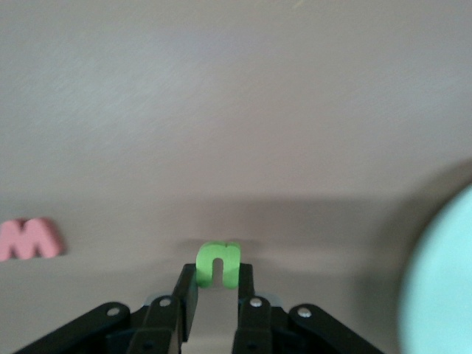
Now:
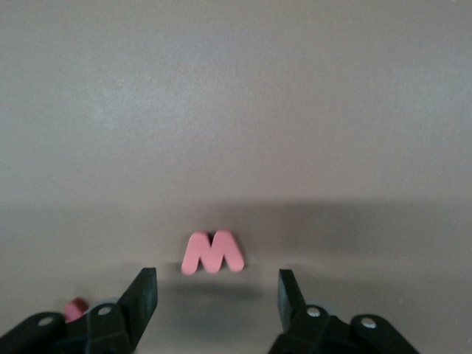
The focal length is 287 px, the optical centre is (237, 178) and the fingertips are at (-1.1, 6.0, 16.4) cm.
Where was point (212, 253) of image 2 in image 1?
[23, 240]
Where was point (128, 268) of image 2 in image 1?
out of view
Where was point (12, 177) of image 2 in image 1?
out of view
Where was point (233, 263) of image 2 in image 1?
[45, 251]
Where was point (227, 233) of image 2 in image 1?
[39, 221]
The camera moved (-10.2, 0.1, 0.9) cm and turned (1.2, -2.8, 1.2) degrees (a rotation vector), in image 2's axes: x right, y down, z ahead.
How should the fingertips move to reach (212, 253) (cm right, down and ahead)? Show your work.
Same point in image 1: (23, 240)
Lens distortion: small
With the camera's turn undone = (23, 240) rotated by (-1.2, 2.8, -1.2) degrees = (44, 248)
Shift in x = 44 − 212 = -168 px
Pixels from centre = 44 − 237 = -193 px
Depth = (focal length × move right − pixels from centre × move ahead) ÷ shift = (287 × (-10.2) − (-193) × 0.9) ÷ (-168) = (-2927.4 − (-173.7)) ÷ (-168) = -2753.7 ÷ (-168) = 16.4 cm
Right of the camera = (x − centre x) × depth ÷ focal length = (212 − 237) × 16.4 ÷ 287 = -1.4 cm
Down from the camera = (y − centre y) × depth ÷ focal length = (253 − 178) × 16.4 ÷ 287 = 4.3 cm
From the fingertips = (right, down, depth) − fingertips = (-1.4, 4.3, 16.4) − (-1.1, 6.0, 16.4) = (-0.3, -1.7, 0.0) cm
Between the fingers? maybe
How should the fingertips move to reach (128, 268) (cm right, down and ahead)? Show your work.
Same point in image 1: out of view, so can't triangulate
Depth by eye ≈ 17.5 cm
Right of the camera = (x − centre x) × depth ÷ focal length = (128 − 237) × 17.5 ÷ 287 = -6.6 cm
Down from the camera = (y − centre y) × depth ÷ focal length = (268 − 178) × 17.5 ÷ 287 = 5.5 cm
From the fingertips = (right, down, depth) − fingertips = (-6.6, 5.5, 17.5) − (-1.1, 6.0, 16.4) = (-5.5, -0.5, 1.1) cm
Between the fingers? no
